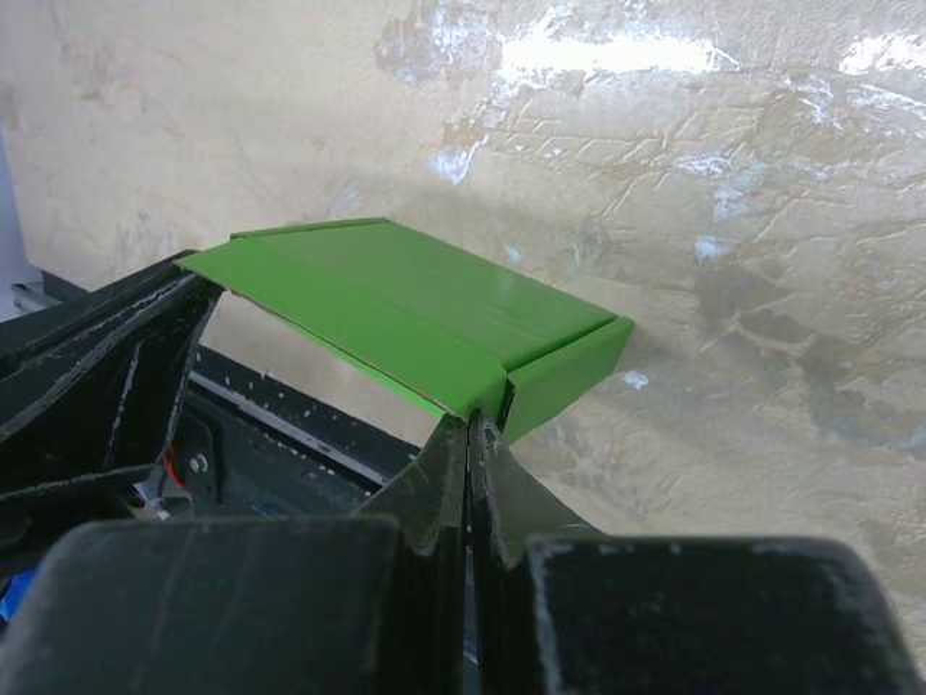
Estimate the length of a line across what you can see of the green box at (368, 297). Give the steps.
Real span ≈ 13.8 cm
Edges: (231, 239), (587, 389)
Span in pixels = √((587 − 231)² + (389 − 239)²) = 386 px
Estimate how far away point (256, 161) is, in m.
0.32
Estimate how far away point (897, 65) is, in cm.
14.9
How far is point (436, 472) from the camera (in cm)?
10.0
